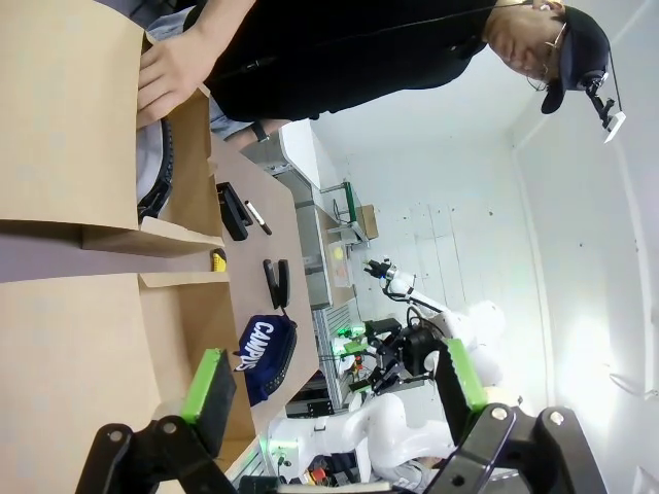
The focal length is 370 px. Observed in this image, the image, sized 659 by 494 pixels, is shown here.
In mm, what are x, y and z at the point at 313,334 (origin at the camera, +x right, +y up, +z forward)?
(-50, -259, 1155)

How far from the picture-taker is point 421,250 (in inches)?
127.24

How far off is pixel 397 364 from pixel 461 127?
114.55 inches

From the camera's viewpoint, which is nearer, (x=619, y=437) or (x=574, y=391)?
(x=619, y=437)

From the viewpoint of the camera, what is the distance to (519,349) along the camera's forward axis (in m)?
3.004

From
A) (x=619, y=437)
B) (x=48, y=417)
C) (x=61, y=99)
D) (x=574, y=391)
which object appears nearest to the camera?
(x=48, y=417)

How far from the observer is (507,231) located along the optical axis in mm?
3116

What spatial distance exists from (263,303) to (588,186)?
2.367 meters

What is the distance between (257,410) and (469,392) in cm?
64.7

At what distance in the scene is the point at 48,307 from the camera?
213mm

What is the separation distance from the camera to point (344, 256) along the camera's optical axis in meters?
2.362

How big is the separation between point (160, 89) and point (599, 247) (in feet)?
8.604

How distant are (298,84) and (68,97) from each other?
501mm

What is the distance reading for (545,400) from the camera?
292.1 cm

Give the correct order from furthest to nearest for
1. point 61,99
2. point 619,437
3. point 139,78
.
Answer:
1. point 619,437
2. point 139,78
3. point 61,99

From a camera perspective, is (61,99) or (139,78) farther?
(139,78)

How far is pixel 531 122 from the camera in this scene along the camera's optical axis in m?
2.696

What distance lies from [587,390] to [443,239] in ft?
5.918

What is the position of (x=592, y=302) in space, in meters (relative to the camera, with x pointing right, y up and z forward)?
(1.876, -0.353, 2.186)

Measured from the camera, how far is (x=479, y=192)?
3.190m

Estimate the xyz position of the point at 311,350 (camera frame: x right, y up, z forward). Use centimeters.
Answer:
(-5.5, -29.8, 111.1)

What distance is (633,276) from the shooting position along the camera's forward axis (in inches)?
66.59
